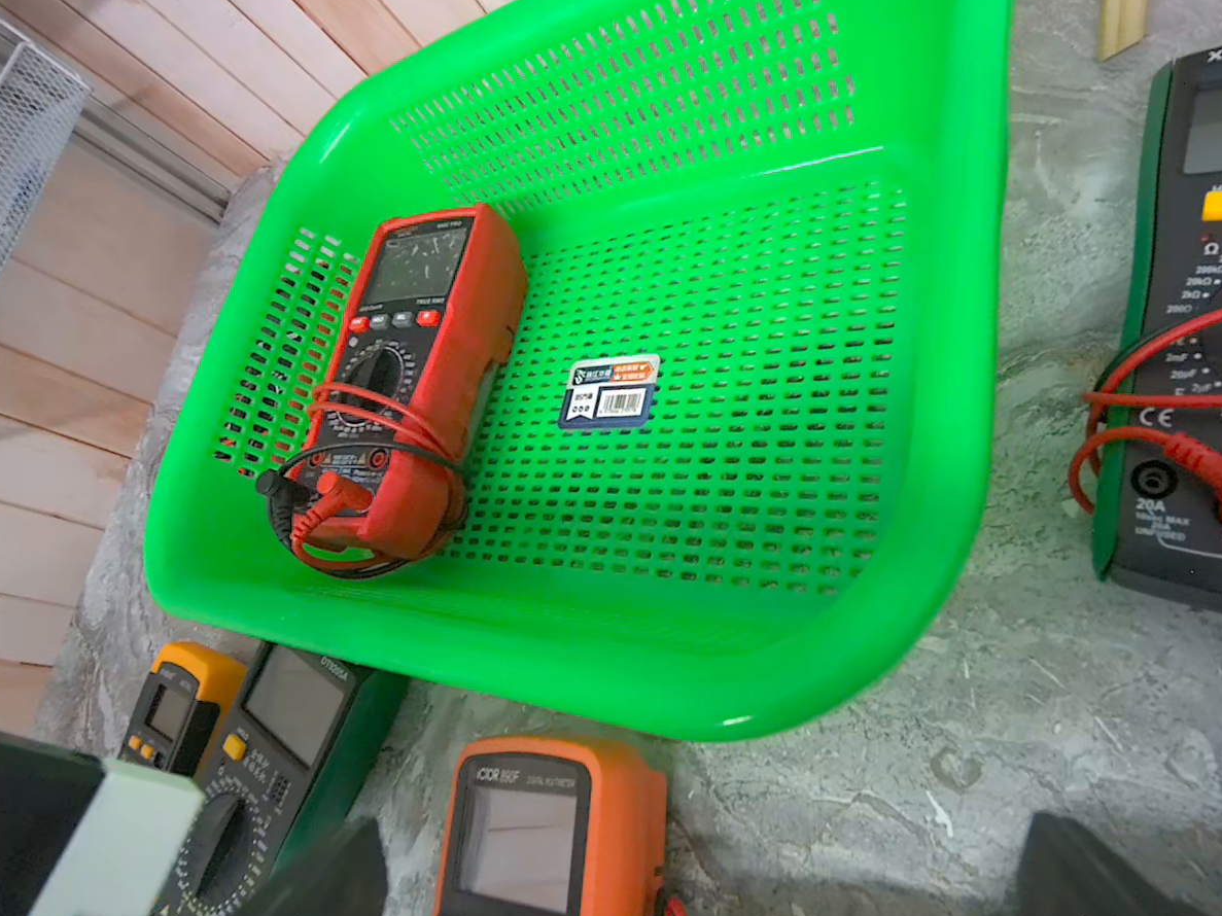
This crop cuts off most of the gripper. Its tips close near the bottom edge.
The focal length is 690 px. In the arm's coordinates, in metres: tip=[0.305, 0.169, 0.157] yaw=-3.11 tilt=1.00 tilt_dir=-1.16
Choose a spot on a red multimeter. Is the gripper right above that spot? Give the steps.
Red multimeter: pixel (403, 374)
Going straight down, the gripper lands at: (952, 837)
Error right in the picture ≈ -0.217 m
Error up in the picture ≈ 0.182 m
Picture right, in the arm's axes = (cos(yaw), sin(yaw)) = (cos(-3.11), sin(-3.11)) = (-1.000, -0.032)
Picture up, in the arm's axes = (-sin(yaw), cos(yaw)) = (0.032, -1.000)
Move = error right * picture right + error up * picture up = -0.217 * (-1.000, -0.032) + 0.182 * (0.032, -1.000) = (0.223, -0.175) m
New position = tip + move = (0.305, 0.169) + (0.223, -0.175) = (0.528, -0.006) m
Length of the move = sqrt(0.223^2 + (-0.175)^2) = 0.283 m
Lined up (within 0.02 m)? 0.283 >= 0.02, so no
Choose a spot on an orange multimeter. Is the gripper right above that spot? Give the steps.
Orange multimeter: pixel (540, 875)
Going straight down, the gripper lands at: (952, 837)
Error right in the picture ≈ -0.118 m
Error up in the picture ≈ -0.012 m
Picture right, in the arm's axes = (cos(yaw), sin(yaw)) = (cos(-3.11), sin(-3.11)) = (-1.000, -0.032)
Picture up, in the arm's axes = (-sin(yaw), cos(yaw)) = (0.032, -1.000)
Move = error right * picture right + error up * picture up = -0.118 * (-1.000, -0.032) + (-0.012) * (0.032, -1.000) = (0.118, 0.016) m
New position = tip + move = (0.305, 0.169) + (0.118, 0.016) = (0.423, 0.185) m
Length of the move = sqrt(0.118^2 + 0.016^2) = 0.119 m
Lined up (within 0.02 m)? 0.119 >= 0.02, so no
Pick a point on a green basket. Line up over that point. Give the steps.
Green basket: pixel (989, 285)
Going straight down, the gripper lands at: (952, 837)
Error right in the picture ≈ 0.044 m
Error up in the picture ≈ 0.110 m
Picture right, in the arm's axes = (cos(yaw), sin(yaw)) = (cos(-3.11), sin(-3.11)) = (-1.000, -0.032)
Picture up, in the arm's axes = (-sin(yaw), cos(yaw)) = (0.032, -1.000)
Move = error right * picture right + error up * picture up = 0.044 * (-1.000, -0.032) + 0.110 * (0.032, -1.000) = (-0.040, -0.111) m
New position = tip + move = (0.305, 0.169) + (-0.040, -0.111) = (0.265, 0.058) m
Length of the move = sqrt((-0.040)^2 + (-0.111)^2) = 0.118 m
Lined up before the move (within 0.02 m)? 0.118 >= 0.02, so no
